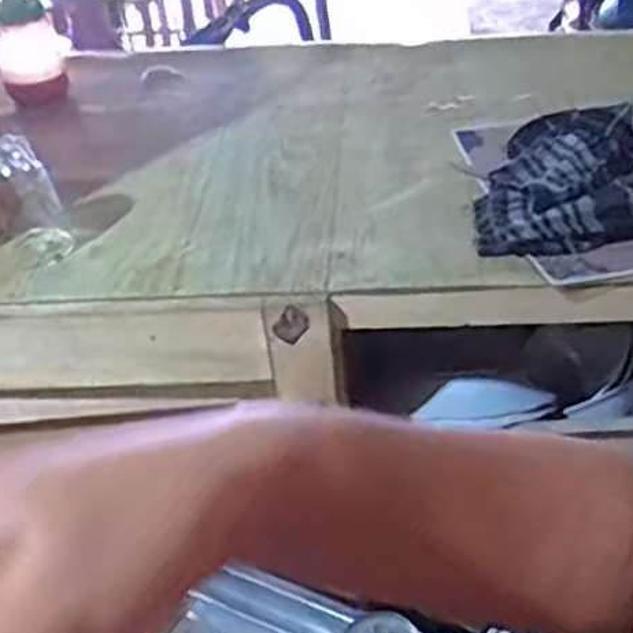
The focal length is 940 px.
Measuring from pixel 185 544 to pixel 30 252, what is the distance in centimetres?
65.9

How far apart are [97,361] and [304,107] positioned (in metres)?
0.421

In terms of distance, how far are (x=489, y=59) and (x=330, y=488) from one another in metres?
0.931

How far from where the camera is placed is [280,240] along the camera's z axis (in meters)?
0.826

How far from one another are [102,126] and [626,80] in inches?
23.55

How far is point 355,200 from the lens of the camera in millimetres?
884

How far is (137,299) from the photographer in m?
0.773

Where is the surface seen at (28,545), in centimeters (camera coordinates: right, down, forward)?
(-6.8, 5.4, 22.6)

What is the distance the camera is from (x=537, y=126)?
89.7 cm

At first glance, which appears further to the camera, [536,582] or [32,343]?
[32,343]

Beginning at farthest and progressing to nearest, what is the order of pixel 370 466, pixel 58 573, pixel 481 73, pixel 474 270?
1. pixel 481 73
2. pixel 474 270
3. pixel 370 466
4. pixel 58 573

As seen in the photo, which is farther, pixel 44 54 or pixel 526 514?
pixel 44 54

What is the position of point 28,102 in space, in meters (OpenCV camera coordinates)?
(-0.330, -0.246, 1.132)

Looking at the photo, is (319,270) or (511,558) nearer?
(511,558)

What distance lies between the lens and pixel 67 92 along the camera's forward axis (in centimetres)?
116.7

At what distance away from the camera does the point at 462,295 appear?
75.0 cm

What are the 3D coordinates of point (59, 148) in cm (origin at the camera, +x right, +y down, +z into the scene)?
(-28.8, -18.8, 110.4)

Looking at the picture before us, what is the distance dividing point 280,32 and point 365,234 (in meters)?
0.645

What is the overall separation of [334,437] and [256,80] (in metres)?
0.895

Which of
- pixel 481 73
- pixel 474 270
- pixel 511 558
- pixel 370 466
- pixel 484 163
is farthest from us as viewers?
pixel 481 73

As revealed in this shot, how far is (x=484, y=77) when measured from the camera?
42.65 inches

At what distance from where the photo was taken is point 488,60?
44.03 inches

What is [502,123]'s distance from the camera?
3.189 feet
